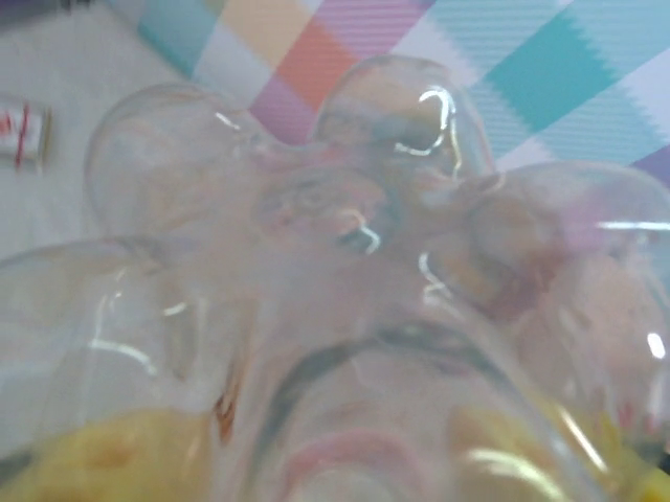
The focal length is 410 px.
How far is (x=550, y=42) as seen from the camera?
1.265 feet

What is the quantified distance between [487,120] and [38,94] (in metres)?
0.468

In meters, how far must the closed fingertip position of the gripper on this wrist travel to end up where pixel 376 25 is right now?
0.439

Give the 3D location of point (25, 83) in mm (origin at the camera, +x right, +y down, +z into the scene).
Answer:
(-299, -167, 401)

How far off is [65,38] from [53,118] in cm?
11.5

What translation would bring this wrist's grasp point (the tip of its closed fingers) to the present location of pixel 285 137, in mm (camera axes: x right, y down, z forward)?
(-61, -193, 471)

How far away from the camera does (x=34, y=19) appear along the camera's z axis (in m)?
0.441

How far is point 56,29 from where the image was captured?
1.461 ft

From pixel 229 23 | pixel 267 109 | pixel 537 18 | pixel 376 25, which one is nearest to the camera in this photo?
pixel 537 18

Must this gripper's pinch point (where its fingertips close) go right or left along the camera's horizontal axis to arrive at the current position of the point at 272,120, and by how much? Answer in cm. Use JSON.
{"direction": "left", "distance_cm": 7.7}

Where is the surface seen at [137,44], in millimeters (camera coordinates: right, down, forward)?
(-237, -258, 503)

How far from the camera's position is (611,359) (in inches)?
8.10

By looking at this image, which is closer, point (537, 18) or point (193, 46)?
point (537, 18)

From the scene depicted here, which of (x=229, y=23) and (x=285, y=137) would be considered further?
(x=285, y=137)

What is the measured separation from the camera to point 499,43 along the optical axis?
1.316ft

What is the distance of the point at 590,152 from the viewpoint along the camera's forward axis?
437mm

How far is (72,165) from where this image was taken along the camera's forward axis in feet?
1.294

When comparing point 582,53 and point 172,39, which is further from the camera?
point 172,39

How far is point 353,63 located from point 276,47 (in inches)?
3.77

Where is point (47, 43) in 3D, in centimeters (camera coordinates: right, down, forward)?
(-29.9, -22.2, 43.2)

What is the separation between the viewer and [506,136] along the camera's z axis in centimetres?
45.9

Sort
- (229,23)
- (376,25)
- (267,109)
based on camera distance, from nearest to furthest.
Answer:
(376,25) → (229,23) → (267,109)

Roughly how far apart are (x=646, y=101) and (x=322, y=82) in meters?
0.333

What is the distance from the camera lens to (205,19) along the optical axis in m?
0.492

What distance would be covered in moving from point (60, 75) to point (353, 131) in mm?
351

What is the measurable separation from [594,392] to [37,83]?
1.736 ft
